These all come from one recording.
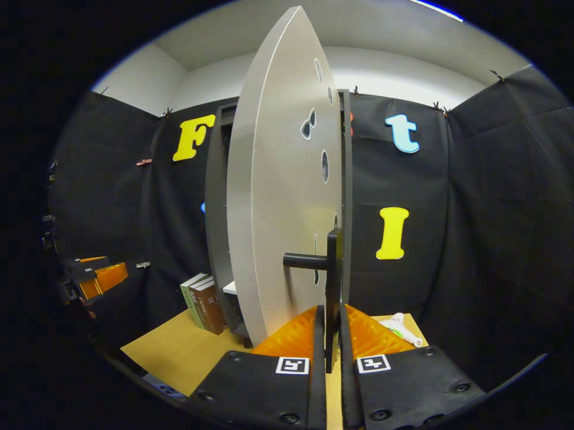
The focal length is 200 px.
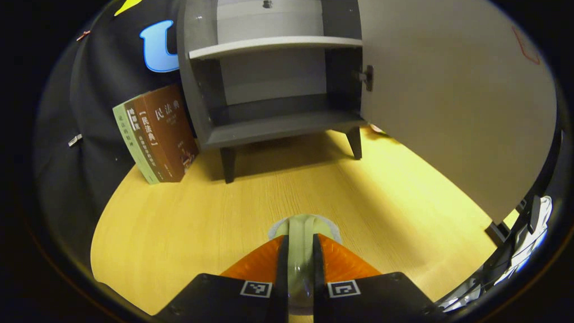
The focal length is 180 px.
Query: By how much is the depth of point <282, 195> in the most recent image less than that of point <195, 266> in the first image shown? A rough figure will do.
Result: 56 centimeters
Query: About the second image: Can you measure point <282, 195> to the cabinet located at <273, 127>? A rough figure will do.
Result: about 15 centimeters
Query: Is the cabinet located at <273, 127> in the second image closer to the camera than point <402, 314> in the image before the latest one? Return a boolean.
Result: true
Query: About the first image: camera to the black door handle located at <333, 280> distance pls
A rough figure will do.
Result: about 11 centimeters
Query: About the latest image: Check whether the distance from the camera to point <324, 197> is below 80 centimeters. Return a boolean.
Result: true
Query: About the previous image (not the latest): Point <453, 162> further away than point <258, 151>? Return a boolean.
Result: true
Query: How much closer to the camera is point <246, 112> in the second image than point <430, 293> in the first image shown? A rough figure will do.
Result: 40 centimeters
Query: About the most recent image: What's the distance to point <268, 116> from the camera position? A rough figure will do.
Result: about 41 centimeters
